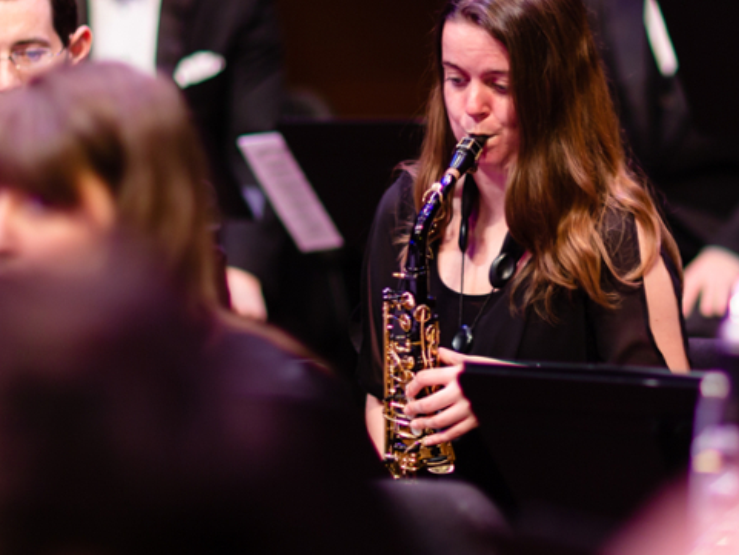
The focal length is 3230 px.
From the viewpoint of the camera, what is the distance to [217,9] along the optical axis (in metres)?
8.73

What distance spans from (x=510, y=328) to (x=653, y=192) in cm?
87

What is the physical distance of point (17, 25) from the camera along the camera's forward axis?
5.55 metres

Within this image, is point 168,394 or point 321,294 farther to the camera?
point 321,294

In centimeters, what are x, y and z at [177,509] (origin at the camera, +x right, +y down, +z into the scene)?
(-14, 17, 239)

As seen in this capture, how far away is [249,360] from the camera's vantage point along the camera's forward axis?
10.8 ft

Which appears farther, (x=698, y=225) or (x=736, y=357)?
(x=698, y=225)

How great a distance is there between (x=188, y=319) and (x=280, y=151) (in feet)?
14.8

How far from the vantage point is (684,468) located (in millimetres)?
3943

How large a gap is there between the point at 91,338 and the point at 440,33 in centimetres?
332

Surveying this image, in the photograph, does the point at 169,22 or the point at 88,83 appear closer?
the point at 88,83

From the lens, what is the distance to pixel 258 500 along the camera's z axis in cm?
260

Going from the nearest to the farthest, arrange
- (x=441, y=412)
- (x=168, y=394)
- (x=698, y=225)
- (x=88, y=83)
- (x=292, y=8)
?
(x=168, y=394), (x=88, y=83), (x=441, y=412), (x=698, y=225), (x=292, y=8)

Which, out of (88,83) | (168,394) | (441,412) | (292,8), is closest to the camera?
(168,394)

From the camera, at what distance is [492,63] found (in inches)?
212

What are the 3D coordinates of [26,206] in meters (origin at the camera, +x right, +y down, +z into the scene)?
(-0.34, -0.07, 3.21)

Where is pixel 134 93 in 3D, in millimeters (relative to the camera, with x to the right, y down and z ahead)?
(-237, -186, 3262)

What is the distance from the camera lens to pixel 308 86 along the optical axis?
494 inches

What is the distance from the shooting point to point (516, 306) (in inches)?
209

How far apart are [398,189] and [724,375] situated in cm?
233

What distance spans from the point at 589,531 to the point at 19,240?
657mm

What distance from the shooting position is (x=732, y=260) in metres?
7.86

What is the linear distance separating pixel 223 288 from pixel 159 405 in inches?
57.9
